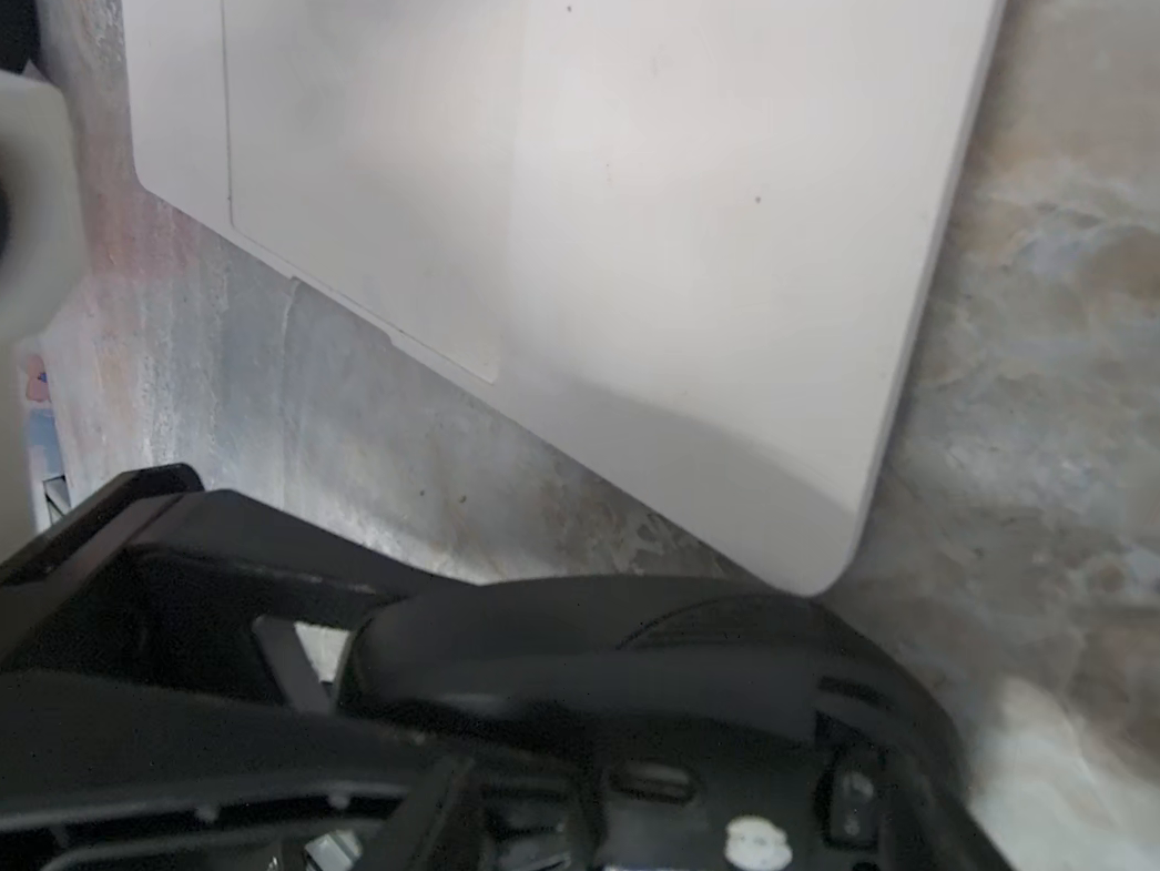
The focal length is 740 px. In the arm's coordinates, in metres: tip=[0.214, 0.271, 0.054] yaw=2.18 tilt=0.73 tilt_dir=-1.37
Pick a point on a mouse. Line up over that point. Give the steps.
Mouse: at (672, 667)
Going straight down, the gripper lands at: (751, 747)
Error right in the image ≈ -0.010 m
Error up in the image ≈ 0.010 m
Image right, in the arm's axes = (cos(yaw), sin(yaw)) = (cos(2.18), sin(2.18)) = (-0.572, 0.820)
Image up, in the arm's axes = (-sin(yaw), cos(yaw)) = (-0.820, -0.572)
Move = error right × image right + error up × image up = -0.010 × (-0.572, 0.820) + 0.010 × (-0.820, -0.572) = (-0.002, -0.014) m
Goal = tip + move = (0.214, 0.271) + (-0.002, -0.014) = (0.212, 0.257) m
Distance to move = √((-0.002)² + (-0.014)²) = 0.014 m
Lined up before moving (within 0.02 m)? 0.014 < 0.02, so yes
